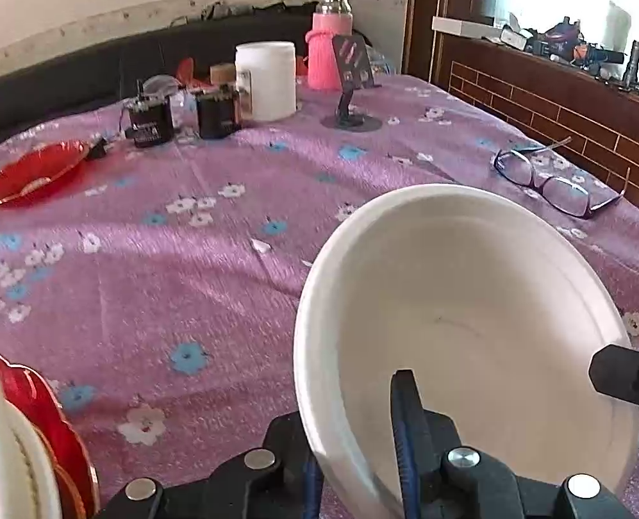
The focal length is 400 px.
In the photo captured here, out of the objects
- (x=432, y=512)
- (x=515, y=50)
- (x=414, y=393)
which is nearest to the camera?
(x=432, y=512)

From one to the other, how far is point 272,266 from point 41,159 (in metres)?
0.416

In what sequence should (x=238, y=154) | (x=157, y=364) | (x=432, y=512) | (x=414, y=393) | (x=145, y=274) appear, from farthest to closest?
(x=238, y=154) > (x=145, y=274) > (x=157, y=364) > (x=414, y=393) > (x=432, y=512)

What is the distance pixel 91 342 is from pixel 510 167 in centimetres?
42.9

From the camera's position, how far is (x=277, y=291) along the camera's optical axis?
9.72 inches

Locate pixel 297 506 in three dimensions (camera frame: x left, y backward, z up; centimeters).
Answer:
(0.5, -6.6, -4.8)

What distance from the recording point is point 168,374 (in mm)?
198

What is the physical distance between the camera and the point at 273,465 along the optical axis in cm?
7.4

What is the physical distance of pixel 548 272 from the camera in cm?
14.2

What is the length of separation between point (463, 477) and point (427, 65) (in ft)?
6.027

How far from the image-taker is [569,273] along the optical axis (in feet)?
0.453

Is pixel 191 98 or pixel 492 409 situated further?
pixel 191 98

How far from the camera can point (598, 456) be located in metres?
0.103

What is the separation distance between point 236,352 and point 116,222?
19.4 cm

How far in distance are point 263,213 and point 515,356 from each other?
23.9cm

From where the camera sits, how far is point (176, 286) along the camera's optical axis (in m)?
0.254

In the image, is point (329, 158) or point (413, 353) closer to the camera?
point (413, 353)

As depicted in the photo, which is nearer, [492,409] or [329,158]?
[492,409]

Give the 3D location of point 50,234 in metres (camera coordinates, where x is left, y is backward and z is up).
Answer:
(0.255, -0.308, 0.027)

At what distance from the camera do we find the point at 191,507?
64 millimetres

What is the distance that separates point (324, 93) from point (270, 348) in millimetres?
543

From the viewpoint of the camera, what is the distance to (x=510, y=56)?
3.360ft

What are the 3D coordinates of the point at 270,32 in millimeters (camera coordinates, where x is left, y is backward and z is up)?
(222, -1422, 936)
